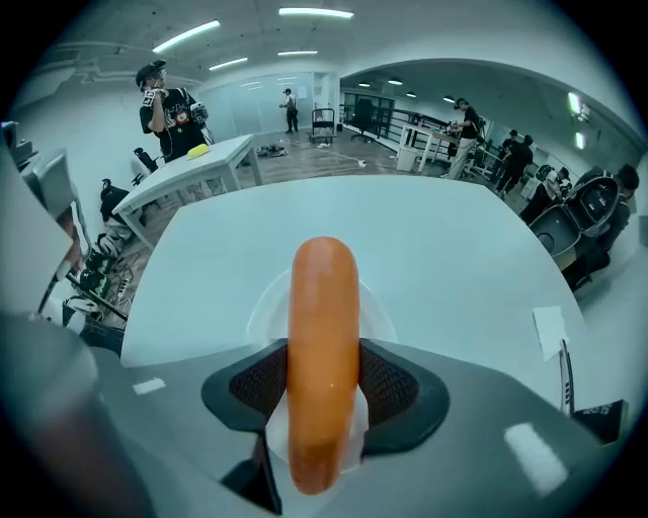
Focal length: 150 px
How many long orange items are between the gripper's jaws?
One
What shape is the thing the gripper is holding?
A long cylinder with rounded ends
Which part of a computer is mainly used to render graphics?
The GPU, or graphics card
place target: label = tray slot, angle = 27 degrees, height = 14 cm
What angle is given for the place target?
27 degrees
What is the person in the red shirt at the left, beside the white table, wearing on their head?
A dark cap, but the shirt is black, not red.
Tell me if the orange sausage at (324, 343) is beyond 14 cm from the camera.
no
